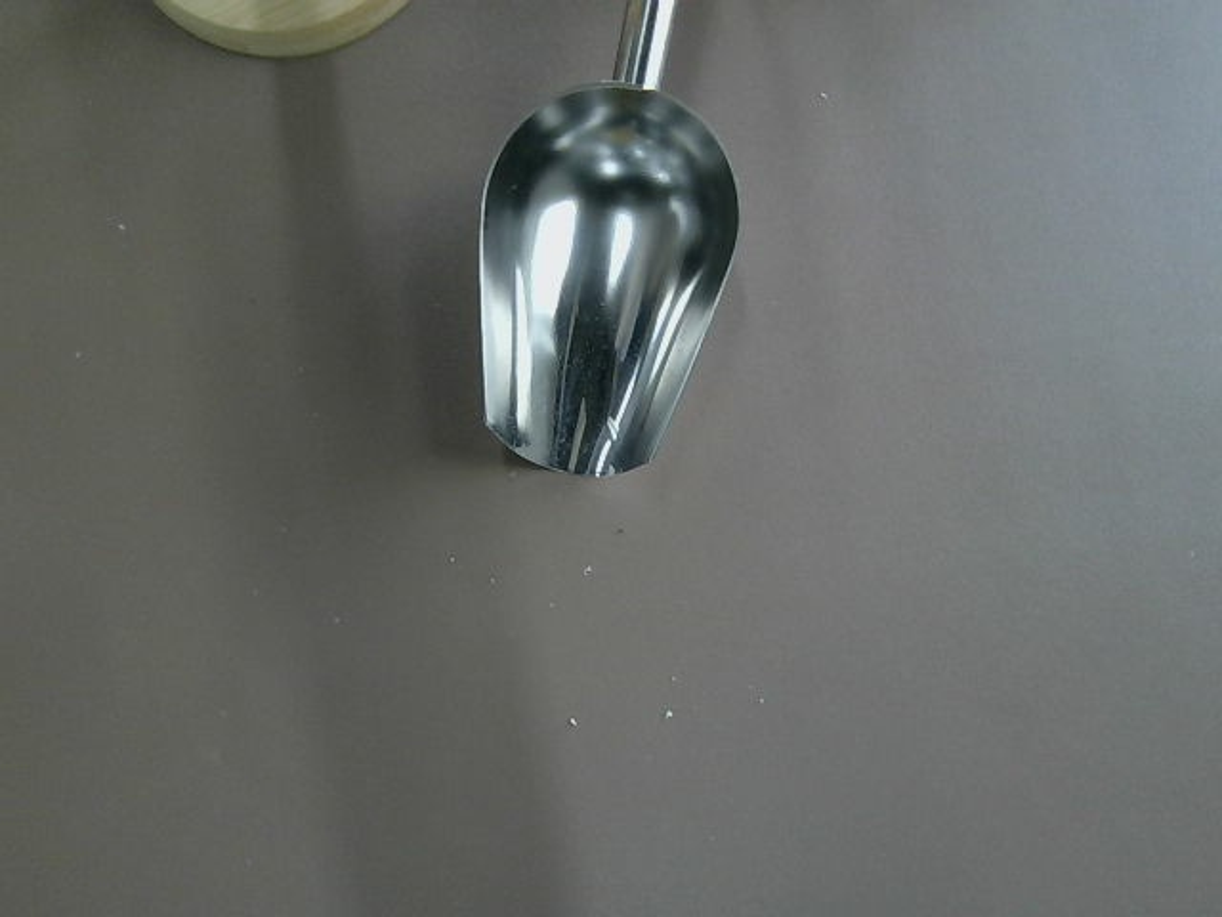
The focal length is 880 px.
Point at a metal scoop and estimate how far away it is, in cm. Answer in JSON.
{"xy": [602, 304], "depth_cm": 34.2}
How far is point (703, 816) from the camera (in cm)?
35.9
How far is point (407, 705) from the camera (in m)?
0.36
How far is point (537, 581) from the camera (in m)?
0.36
